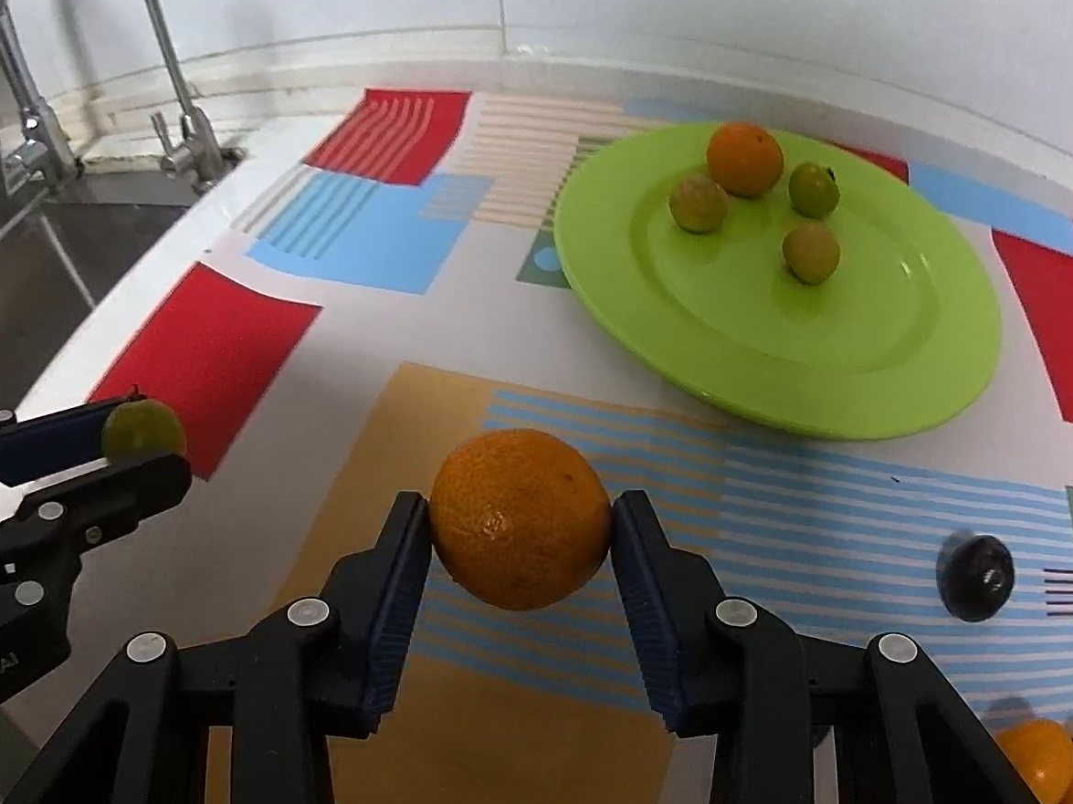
[request] How wide is the large orange at (520, 507), for grasping purposes in cm? Reply in plain English.
[reply] Roughly 3.6 cm.
[request] Where along the depth axis is the yellow-green fruit at (814, 252), counting from the camera in cm? Reply in plain English.
[reply] About 21.4 cm from the camera.
